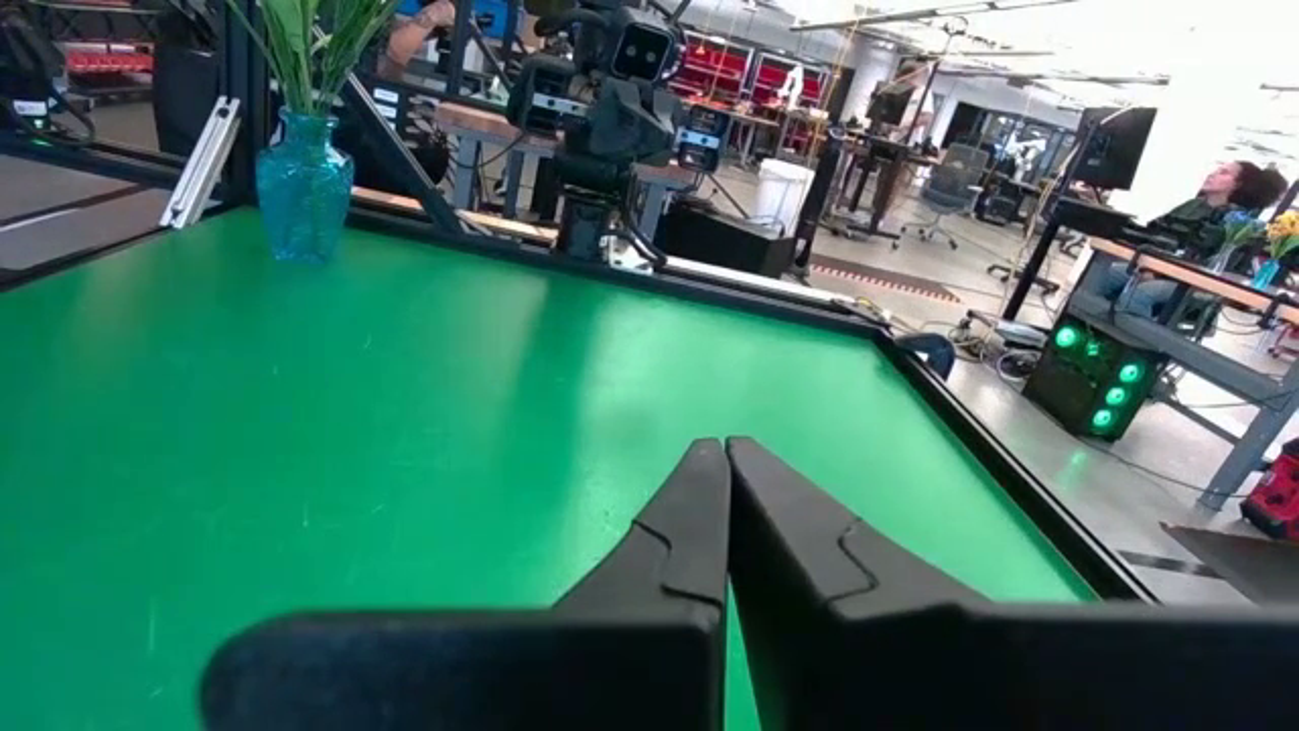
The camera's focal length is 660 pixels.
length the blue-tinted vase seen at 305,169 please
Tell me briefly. I'd guess 12.5 cm.
